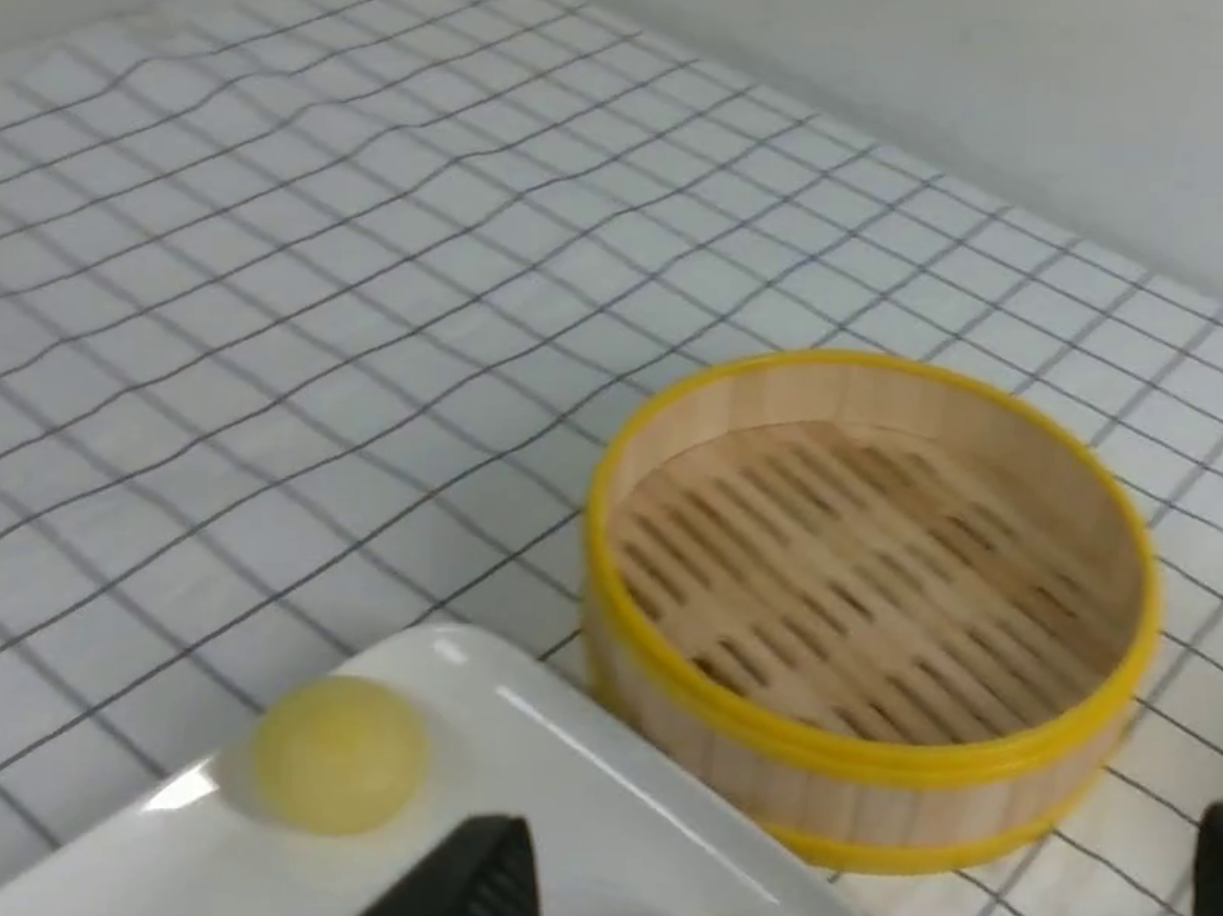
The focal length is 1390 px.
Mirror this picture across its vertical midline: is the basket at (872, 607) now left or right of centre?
left
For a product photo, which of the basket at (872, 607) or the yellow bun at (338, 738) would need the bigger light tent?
the basket
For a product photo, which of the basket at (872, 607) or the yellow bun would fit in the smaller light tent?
the yellow bun
